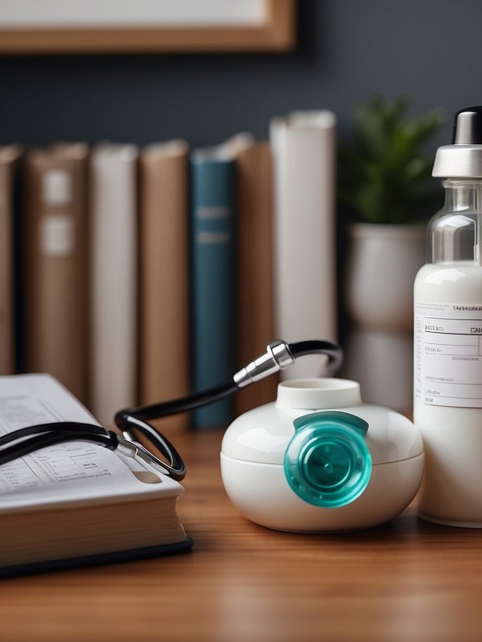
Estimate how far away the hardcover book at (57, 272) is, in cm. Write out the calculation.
Edges: (59, 143), (59, 380)
Real span ≈ 24.4 cm
Span in the image = 380 − 143 = 237 px
Focal length ≈ 960 px
Distance from the camera = focal length × real span ÷ span in the image = 960 × 24.4 ÷ 237 = 98.8 cm
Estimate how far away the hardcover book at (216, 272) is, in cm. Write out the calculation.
Edges: (213, 149), (213, 428)
Real span ≈ 28.8 cm
Span in the image = 428 − 149 = 279 px
Distance from the camera = focal length × real span ÷ span in the image = 960 × 28.8 ÷ 279 = 99.1 cm
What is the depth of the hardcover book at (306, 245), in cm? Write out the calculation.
Edges: (301, 110), (301, 378)
Real span ≈ 27.5 cm
Span in the image = 378 − 110 = 268 px
Distance from the camera = focal length × real span ÷ span in the image = 960 × 27.5 ÷ 268 = 98.5 cm
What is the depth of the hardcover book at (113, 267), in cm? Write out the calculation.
Edges: (115, 143), (111, 425)
Real span ≈ 29.3 cm
Span in the image = √((115 − 111)² + (425 − 143)²) = 282 px
Distance from the camera = focal length × real span ÷ span in the image = 960 × 29.3 ÷ 282 = 99.7 cm
